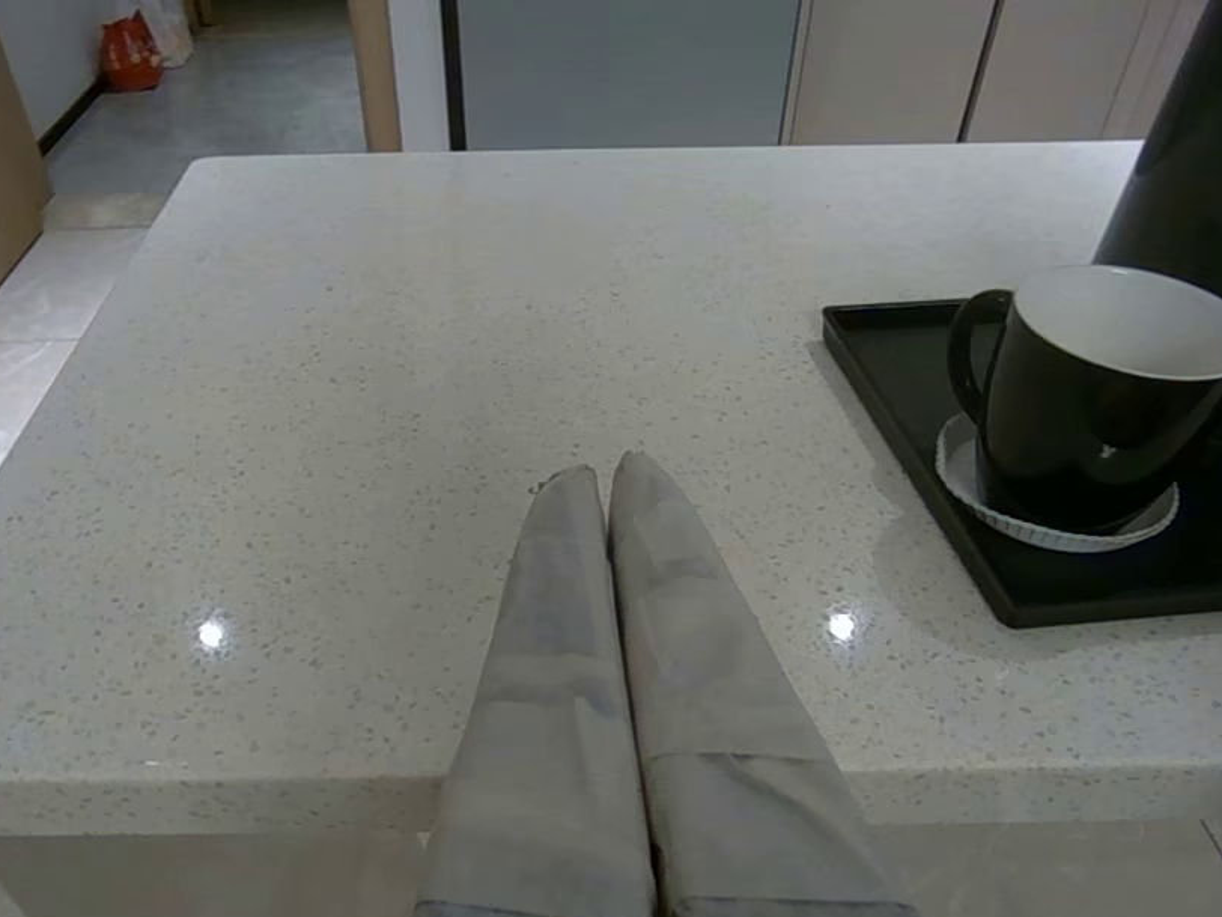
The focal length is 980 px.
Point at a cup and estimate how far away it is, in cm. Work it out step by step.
Position in the image: (1124, 348)
Edges: (990, 504), (1151, 273)
Size in the image = √((1151 − 990)² + (504 − 273)²) = 282 px
Physical size ≈ 11.5 cm
Depth = focal length × physical size / size in the image = 980 × 11.5 / 282 = 40.0 cm
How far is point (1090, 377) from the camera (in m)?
0.36
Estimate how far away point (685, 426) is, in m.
0.50
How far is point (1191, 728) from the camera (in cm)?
36.1
